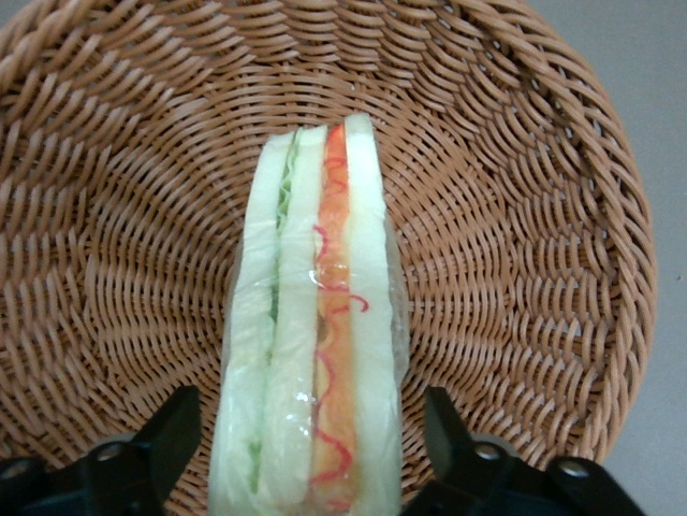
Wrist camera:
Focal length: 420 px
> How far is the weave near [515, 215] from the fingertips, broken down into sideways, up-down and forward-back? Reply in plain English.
Move 9 cm to the right, 7 cm up and 5 cm forward.
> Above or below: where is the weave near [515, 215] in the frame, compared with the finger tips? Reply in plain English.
The weave near [515, 215] appears above the finger tips in the frame.
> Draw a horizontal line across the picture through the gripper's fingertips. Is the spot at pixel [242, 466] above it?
No.
